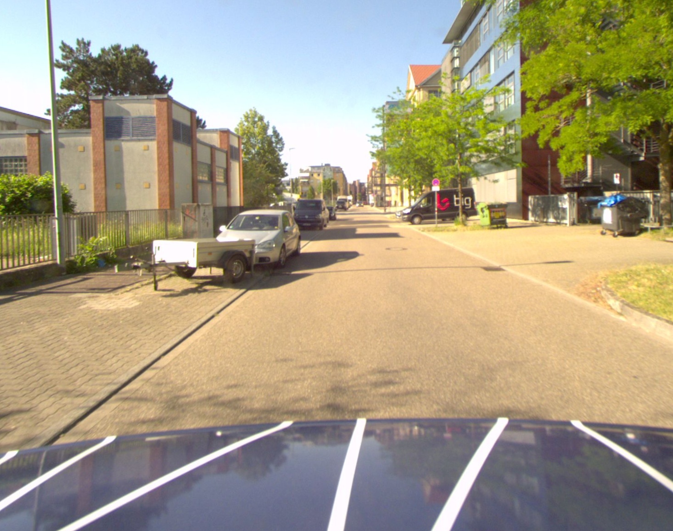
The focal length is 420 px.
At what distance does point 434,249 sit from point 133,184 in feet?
42.3

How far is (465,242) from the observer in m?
16.6

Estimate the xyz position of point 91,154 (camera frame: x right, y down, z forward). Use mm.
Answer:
(-10333, -4750, 17963)

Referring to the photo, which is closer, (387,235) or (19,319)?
(19,319)

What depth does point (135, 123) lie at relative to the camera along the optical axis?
58.1ft

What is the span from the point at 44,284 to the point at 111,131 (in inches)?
444

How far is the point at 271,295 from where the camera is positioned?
8155 mm

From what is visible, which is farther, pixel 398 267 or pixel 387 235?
pixel 387 235

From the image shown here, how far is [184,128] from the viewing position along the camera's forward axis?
1976 centimetres

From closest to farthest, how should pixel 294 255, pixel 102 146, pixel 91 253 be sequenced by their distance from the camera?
pixel 91 253
pixel 294 255
pixel 102 146

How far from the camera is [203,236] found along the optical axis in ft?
52.2

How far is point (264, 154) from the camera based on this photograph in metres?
53.3

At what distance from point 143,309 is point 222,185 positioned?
19058mm

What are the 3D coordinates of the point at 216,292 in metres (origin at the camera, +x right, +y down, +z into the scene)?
(-2.30, 0.48, 8.52)

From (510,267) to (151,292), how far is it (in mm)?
8172

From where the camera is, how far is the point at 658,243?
1317 centimetres

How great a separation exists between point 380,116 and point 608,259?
35702mm

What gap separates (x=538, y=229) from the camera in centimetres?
2002

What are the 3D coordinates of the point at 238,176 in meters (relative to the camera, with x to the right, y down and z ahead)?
(-6.52, -6.07, 28.07)

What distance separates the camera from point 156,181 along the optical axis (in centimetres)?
1802

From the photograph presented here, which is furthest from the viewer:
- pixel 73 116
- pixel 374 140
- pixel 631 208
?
pixel 374 140

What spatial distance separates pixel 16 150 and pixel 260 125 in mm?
35324

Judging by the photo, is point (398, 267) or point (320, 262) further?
point (320, 262)
